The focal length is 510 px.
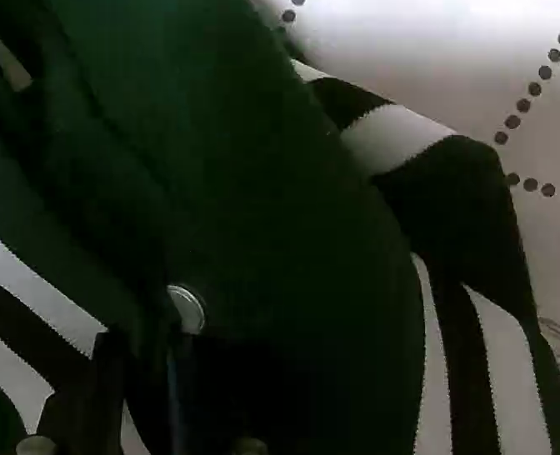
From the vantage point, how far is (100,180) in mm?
113

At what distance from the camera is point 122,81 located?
0.11 metres

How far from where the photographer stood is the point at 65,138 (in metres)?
0.11

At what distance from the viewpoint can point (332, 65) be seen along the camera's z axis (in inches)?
5.74

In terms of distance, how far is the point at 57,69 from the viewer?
108mm
